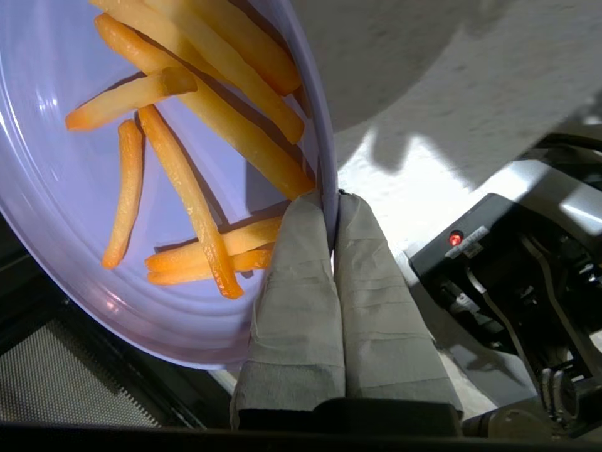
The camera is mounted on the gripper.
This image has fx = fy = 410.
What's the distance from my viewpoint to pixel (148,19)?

Estimated at 13.3 cm.

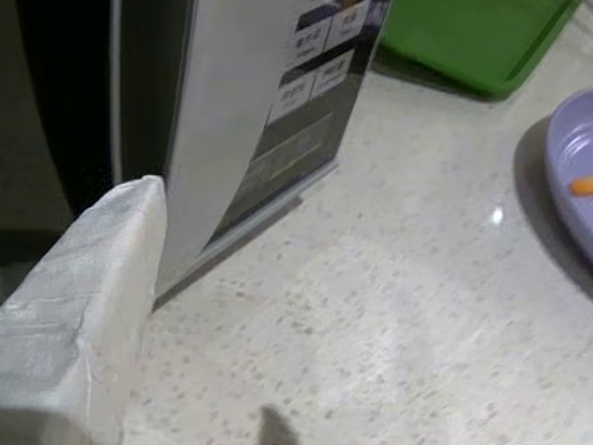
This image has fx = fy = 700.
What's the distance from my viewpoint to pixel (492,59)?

Estimated at 44.0 cm.

